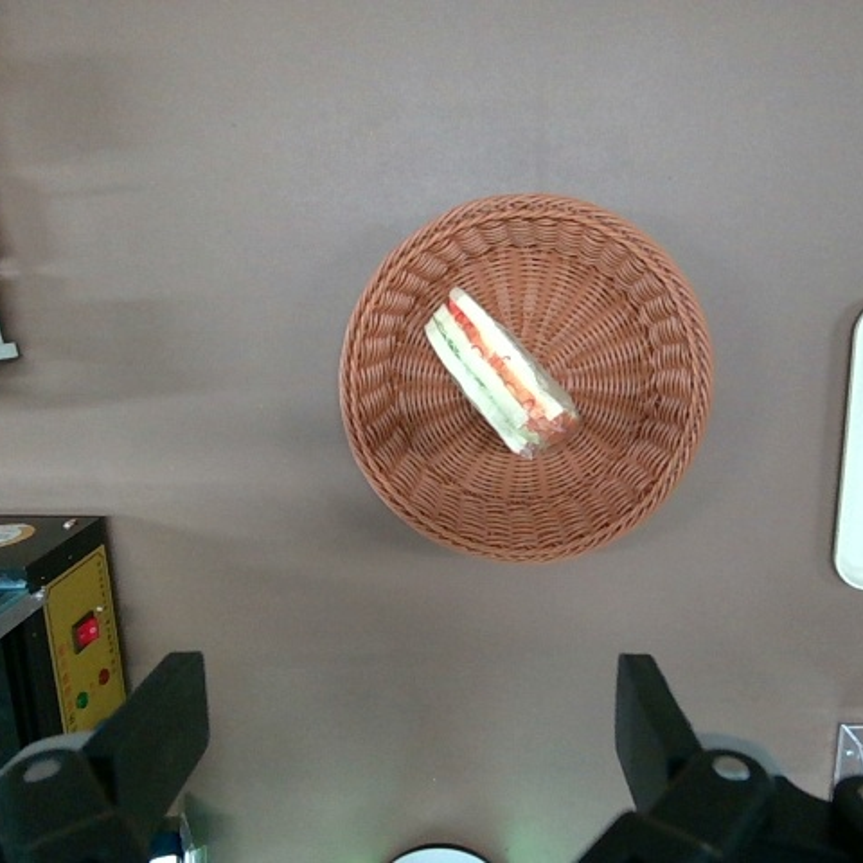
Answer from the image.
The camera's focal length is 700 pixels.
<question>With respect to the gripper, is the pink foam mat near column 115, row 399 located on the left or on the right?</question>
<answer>The camera can't see the pink foam mat from here.</answer>
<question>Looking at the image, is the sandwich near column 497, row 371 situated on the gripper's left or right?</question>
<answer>right</answer>
